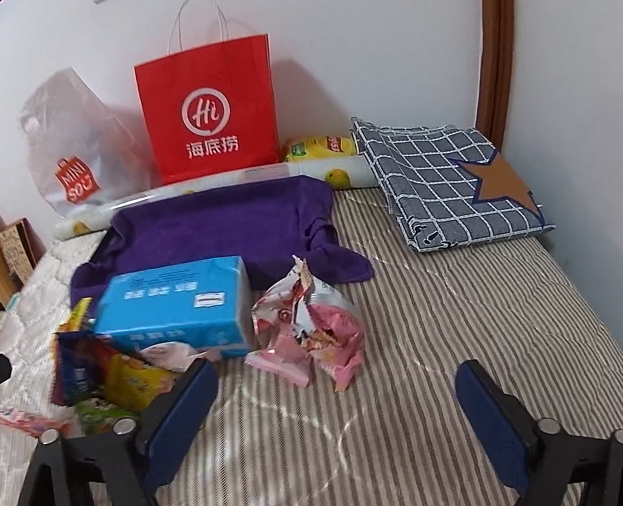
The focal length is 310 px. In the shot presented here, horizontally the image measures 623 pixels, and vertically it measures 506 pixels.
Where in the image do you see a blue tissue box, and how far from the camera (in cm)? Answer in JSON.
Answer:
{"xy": [178, 304], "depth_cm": 24.3}

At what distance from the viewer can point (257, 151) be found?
0.502m

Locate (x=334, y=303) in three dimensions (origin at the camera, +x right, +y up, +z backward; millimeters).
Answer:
(16, -37, -219)

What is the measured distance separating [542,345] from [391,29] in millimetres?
611

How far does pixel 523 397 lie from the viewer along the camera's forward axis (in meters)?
0.199

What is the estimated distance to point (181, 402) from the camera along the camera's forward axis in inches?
3.16

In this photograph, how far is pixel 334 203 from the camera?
0.479 m

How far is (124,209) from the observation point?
46.0cm

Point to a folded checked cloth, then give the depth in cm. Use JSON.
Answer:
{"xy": [446, 180], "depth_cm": 44.4}

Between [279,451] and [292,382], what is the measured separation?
6.3cm

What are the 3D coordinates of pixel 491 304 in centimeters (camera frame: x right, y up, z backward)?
(19.7, -5.4, -29.1)

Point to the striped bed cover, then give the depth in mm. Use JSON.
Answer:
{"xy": [440, 329], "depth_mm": 274}

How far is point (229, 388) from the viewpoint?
0.239 metres

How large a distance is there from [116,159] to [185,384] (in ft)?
1.746

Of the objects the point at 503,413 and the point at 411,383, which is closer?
the point at 503,413

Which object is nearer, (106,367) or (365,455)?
(365,455)

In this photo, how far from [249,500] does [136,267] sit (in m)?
0.337

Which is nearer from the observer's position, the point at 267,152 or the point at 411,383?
the point at 411,383

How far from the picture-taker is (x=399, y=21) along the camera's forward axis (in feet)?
1.546

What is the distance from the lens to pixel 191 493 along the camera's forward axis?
0.164 metres
